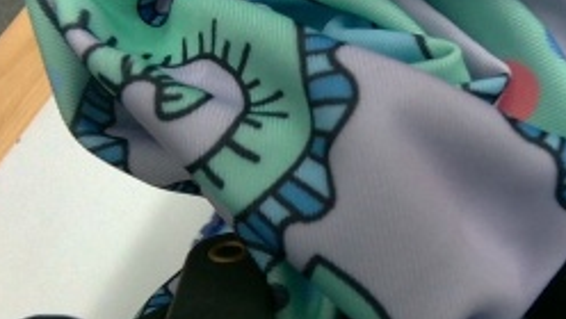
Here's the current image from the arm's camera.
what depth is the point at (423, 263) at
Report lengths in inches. That's 2.4 inches.
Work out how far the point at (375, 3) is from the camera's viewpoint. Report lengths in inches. 2.6 inches, roughly.
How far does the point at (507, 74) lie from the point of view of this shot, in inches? I'd say 2.5 inches.
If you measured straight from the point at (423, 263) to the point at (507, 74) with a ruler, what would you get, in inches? About 1.1 inches apart.
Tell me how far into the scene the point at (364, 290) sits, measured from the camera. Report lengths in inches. I'd estimate 2.5 inches.
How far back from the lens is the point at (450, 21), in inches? Roughly 2.7 inches from the viewpoint.
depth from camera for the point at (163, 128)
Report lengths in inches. 2.6 inches or so.
